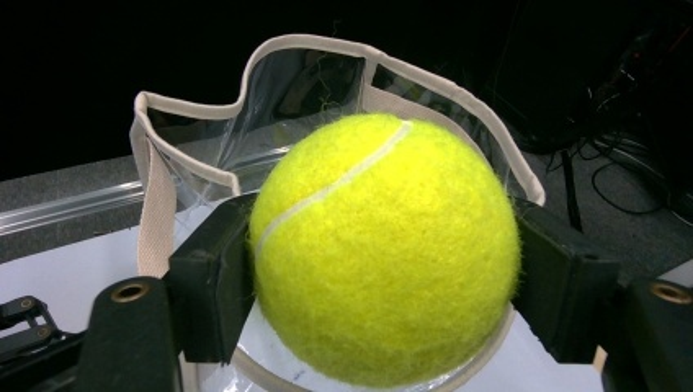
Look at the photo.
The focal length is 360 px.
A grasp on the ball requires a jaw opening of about 5.8 centimetres.
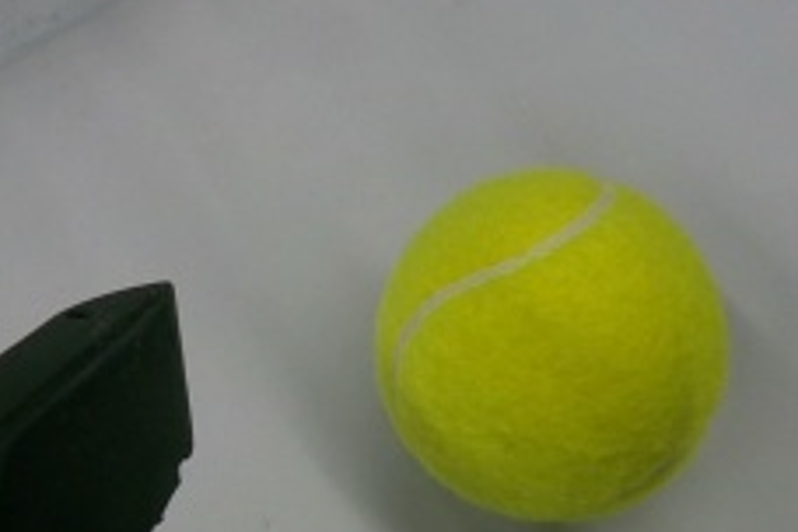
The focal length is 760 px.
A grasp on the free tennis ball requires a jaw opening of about 6.1 centimetres.
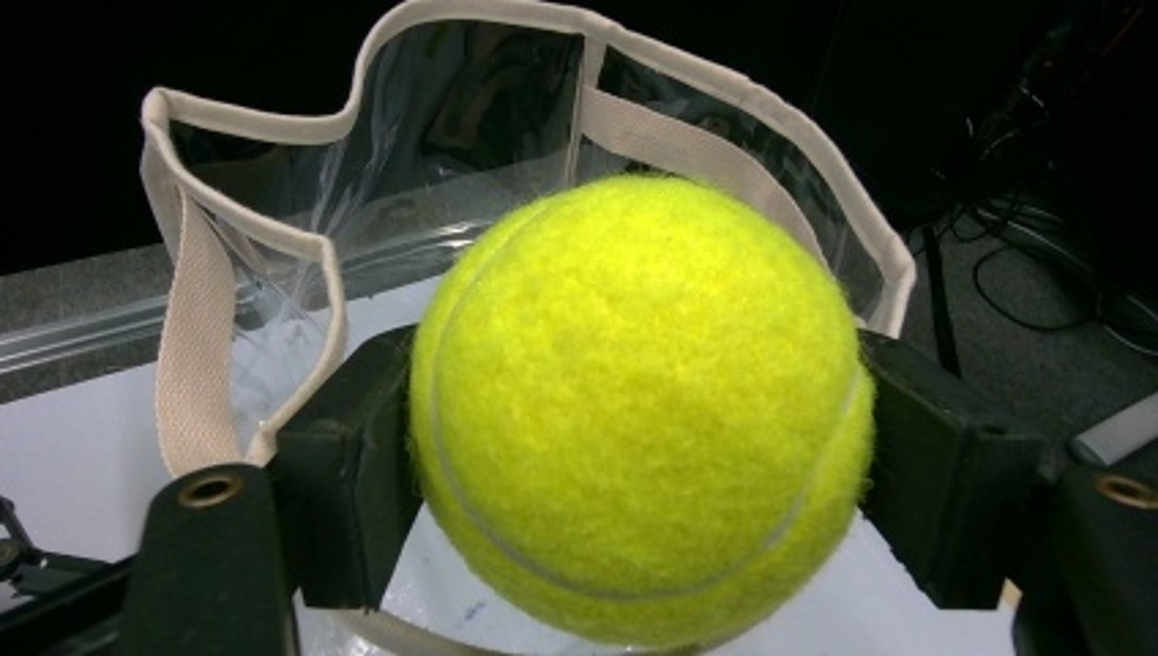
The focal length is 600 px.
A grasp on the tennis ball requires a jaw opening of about 6.2 centimetres.
